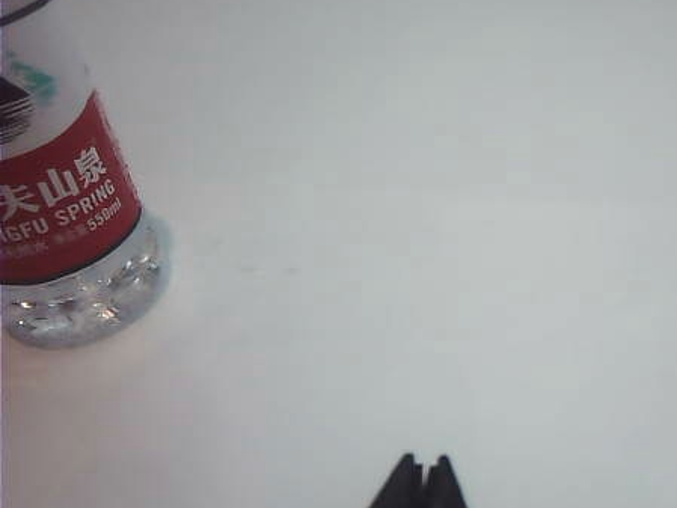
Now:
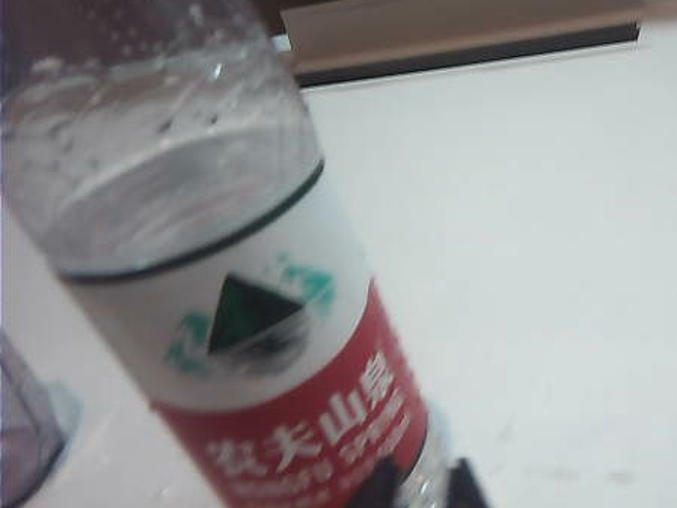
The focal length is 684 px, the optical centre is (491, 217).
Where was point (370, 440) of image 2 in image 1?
[82, 211]
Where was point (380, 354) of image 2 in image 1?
[94, 149]
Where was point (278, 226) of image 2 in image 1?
[7, 31]
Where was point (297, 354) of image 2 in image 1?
[21, 131]
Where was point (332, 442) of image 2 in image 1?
[48, 205]
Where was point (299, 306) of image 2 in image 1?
[24, 94]
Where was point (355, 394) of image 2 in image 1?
[69, 172]
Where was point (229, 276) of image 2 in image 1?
out of view
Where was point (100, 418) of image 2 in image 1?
out of view
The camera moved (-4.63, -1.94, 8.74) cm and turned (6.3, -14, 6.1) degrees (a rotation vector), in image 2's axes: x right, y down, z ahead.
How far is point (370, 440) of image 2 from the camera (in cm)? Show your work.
Match in image 1: (82, 211)
Lens distortion: small
With the camera's turn undone = (82, 211) rotated by (-6.3, 14, -6.1) degrees = (286, 314)
Shift in y = 314 - 440 = -126 px
Pixels from centre = 314 - 217 = 97 px
Depth = (focal length * move down - pixels from centre * move ahead) / shift = (684 * (-1.94) - 97 * 8.74) / (-126) = (-1326.96 - 847.78) / (-126) = -2174.74 / (-126) = 17.3 cm
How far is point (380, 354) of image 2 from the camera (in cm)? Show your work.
Match in image 1: (94, 149)
Lens distortion: small
With the camera's turn undone = (94, 149) rotated by (-6.3, 14, -6.1) degrees = (293, 258)
Shift in y = 258 - 354 = -96 px
Pixels from centre = 258 - 217 = 41 px
Depth = (focal length * move down - pixels from centre * move ahead) / shift = (684 * (-1.94) - 41 * 8.74) / (-96) = (-1326.96 - 358.34) / (-96) = -1685.3 / (-96) = 17.6 cm
